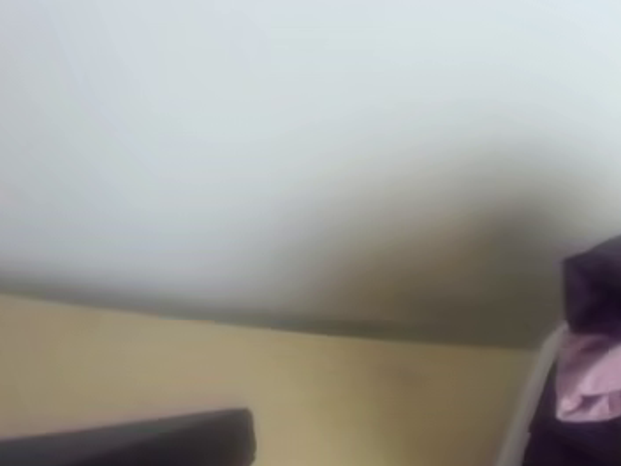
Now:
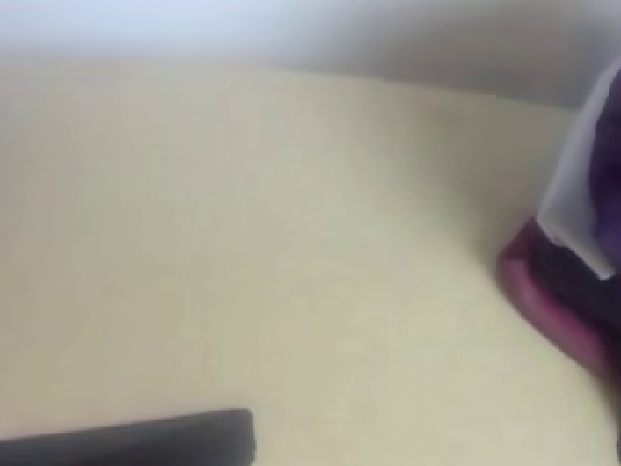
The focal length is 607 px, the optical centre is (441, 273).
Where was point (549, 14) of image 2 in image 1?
[506, 244]
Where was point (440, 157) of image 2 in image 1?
[400, 422]
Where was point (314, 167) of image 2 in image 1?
[282, 439]
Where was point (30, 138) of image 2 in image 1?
[20, 387]
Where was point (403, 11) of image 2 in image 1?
[366, 249]
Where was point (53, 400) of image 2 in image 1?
out of view
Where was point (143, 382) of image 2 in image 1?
out of view
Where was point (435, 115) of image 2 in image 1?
[395, 373]
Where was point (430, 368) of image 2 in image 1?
out of view
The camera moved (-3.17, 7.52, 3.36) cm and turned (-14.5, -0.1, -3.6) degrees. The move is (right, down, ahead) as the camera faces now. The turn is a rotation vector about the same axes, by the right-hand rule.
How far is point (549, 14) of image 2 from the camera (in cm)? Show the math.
In image 1: (506, 244)
Lens distortion: too large to triangulate
Estimated depth: about 53.4 cm
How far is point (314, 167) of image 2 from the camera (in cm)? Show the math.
In image 1: (282, 439)
Lens distortion: too large to triangulate
Estimated depth: about 38.9 cm
